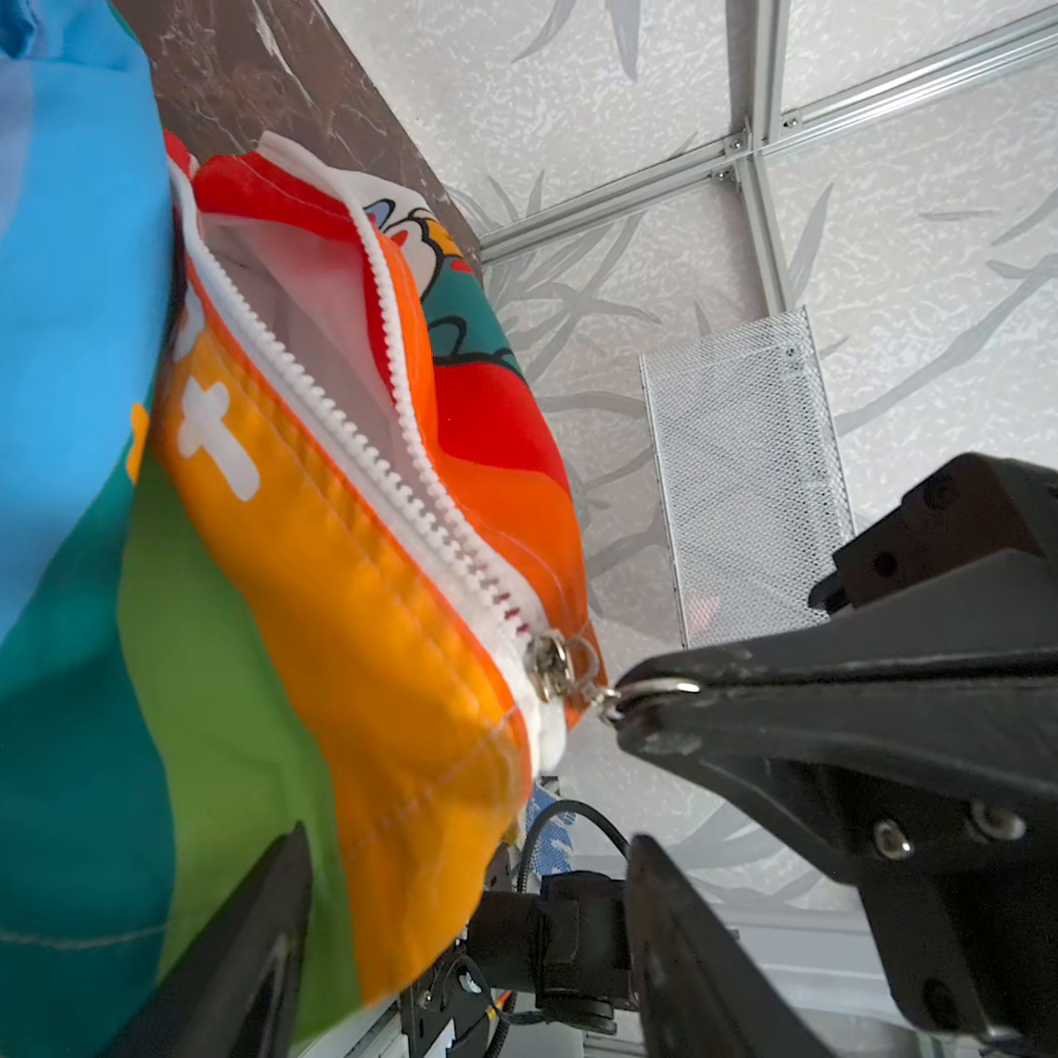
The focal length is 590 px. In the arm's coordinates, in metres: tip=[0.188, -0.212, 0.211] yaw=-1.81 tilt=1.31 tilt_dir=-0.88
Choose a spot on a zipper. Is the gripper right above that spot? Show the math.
Zipper: pixel (484, 589)
Going straight down, the gripper lands at: (381, 868)
Error right in the picture ≈ -0.001 m
Error up in the picture ≈ 0.043 m
Picture right, in the arm's axes = (cos(yaw), sin(yaw)) = (cos(-1.81), sin(-1.81)) = (-0.237, -0.972)
Picture up, in the arm's axes = (-sin(yaw), cos(yaw)) = (0.972, -0.237)
Move = error right * picture right + error up * picture up = -0.001 * (-0.237, -0.972) + 0.043 * (0.972, -0.237) = (0.042, -0.009) m
Goal = tip + move = (0.188, -0.212) + (0.042, -0.009) = (0.230, -0.221) m
Length of the move = sqrt(0.042^2 + (-0.009)^2) = 0.043 m
Lined up (within 0.02 m)? 0.043 >= 0.02, so no
